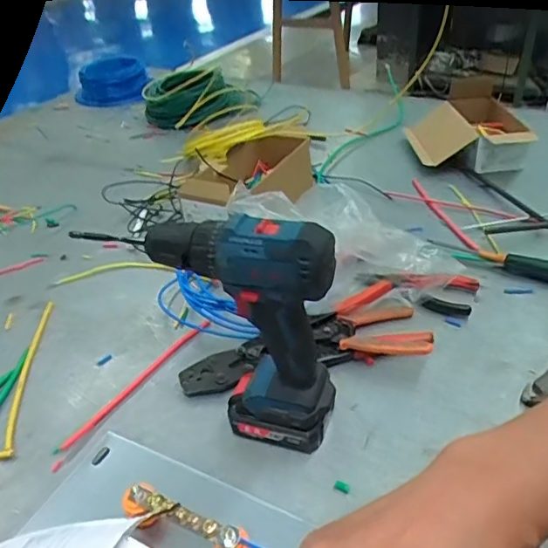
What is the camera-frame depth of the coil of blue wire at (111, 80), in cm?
144.8
